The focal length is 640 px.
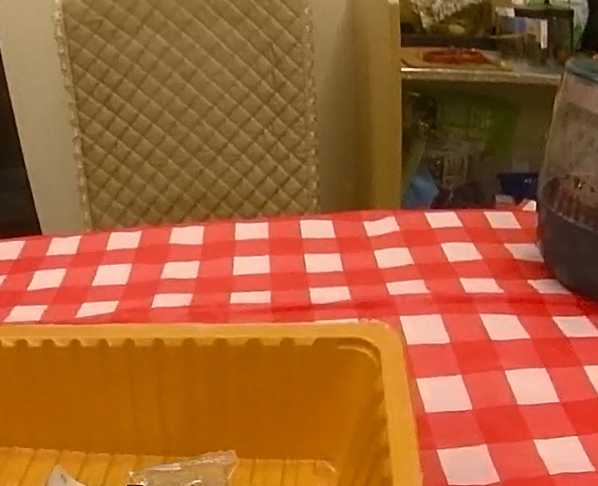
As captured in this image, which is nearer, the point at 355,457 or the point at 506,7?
the point at 355,457

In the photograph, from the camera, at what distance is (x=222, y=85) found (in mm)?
1080

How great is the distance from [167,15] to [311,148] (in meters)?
0.334

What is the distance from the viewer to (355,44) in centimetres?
126.4

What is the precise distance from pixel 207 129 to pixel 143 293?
67.7 centimetres

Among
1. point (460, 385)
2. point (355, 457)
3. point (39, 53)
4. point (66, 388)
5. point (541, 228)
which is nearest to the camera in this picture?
point (355, 457)

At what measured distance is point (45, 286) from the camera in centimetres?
48.4

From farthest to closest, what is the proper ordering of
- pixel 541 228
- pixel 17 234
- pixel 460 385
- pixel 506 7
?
pixel 17 234 → pixel 506 7 → pixel 541 228 → pixel 460 385

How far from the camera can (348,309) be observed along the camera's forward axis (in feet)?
1.398

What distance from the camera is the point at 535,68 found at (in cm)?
95.4

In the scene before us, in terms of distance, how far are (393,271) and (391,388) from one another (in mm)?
225

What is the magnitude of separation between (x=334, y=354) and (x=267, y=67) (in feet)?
2.807

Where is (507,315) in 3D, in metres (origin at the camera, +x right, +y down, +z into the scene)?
(0.143, 0.045, 0.422)

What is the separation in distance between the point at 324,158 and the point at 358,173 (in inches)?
3.20

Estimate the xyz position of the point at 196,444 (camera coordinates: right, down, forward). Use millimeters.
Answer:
(-51, 101, 312)

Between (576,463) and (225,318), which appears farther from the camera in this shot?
(225,318)

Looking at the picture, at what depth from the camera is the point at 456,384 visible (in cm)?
36.2

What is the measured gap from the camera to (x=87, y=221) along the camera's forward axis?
1.128 metres

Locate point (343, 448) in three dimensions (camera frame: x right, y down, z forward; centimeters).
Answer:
(2.3, 9.7, 29.9)

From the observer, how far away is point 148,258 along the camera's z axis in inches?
20.29

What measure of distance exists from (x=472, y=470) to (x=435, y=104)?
3.593 ft

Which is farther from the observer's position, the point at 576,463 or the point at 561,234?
the point at 561,234

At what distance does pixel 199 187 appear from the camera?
113.6 cm
